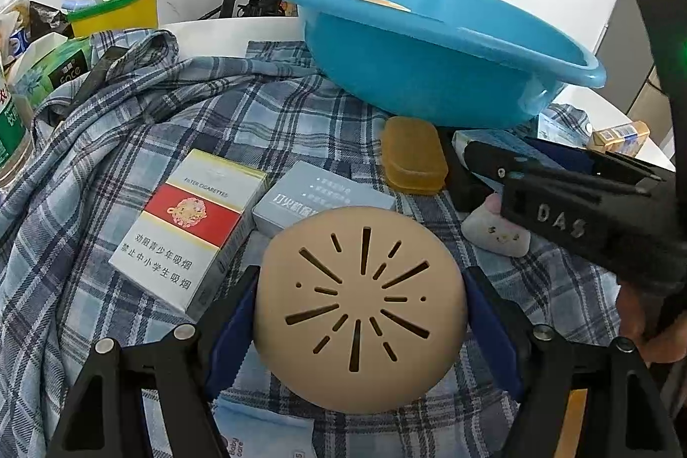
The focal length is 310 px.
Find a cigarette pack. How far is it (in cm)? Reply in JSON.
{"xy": [190, 230], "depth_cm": 13.2}
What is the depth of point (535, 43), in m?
0.317
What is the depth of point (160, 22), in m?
0.801
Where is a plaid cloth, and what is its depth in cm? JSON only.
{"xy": [115, 130], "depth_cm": 15.8}
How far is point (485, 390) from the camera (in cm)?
11.7
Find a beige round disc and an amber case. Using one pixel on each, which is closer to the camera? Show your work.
Beige round disc: pixel (359, 315), depth ≈ 9.6 cm
Amber case: pixel (414, 155), depth ≈ 20.1 cm
Compare the depths: 9.6 < 20.1
Closer: beige round disc
